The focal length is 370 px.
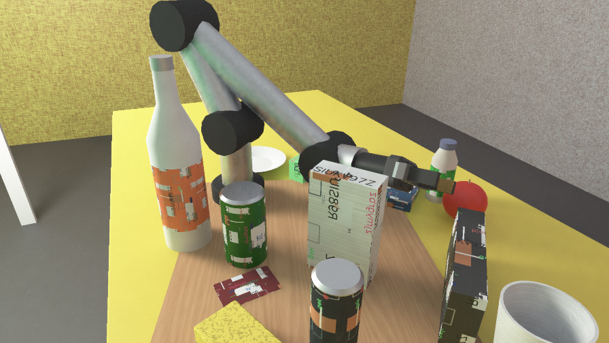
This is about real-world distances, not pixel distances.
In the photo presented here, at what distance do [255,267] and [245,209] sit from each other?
0.11m

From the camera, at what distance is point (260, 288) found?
1.737 feet

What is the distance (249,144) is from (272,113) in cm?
8.9

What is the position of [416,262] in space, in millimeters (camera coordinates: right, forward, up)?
(178, 584, -144)

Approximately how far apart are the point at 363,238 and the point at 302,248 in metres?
0.15

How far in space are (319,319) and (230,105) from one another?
41.7cm

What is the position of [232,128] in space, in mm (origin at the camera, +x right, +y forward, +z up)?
(-125, 636, 73)

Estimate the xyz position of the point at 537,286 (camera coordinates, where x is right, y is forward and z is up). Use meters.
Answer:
(0.258, 0.408, -0.126)

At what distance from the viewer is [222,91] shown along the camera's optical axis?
65.0 cm

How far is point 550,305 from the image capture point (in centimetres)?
40.6

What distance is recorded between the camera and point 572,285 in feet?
1.79

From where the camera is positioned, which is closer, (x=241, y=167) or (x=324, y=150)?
(x=324, y=150)

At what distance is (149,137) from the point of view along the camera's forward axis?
0.52 metres

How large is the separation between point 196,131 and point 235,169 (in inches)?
6.35

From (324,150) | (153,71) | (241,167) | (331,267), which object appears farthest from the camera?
(241,167)

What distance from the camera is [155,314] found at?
48.7cm

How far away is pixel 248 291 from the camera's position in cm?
52.3

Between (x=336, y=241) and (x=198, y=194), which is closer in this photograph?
(x=336, y=241)

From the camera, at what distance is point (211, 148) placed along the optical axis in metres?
0.68

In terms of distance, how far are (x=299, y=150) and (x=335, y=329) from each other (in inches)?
13.88

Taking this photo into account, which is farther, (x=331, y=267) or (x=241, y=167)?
(x=241, y=167)

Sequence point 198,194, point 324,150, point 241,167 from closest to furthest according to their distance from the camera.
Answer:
1. point 198,194
2. point 324,150
3. point 241,167

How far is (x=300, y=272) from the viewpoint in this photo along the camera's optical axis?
22.06 inches
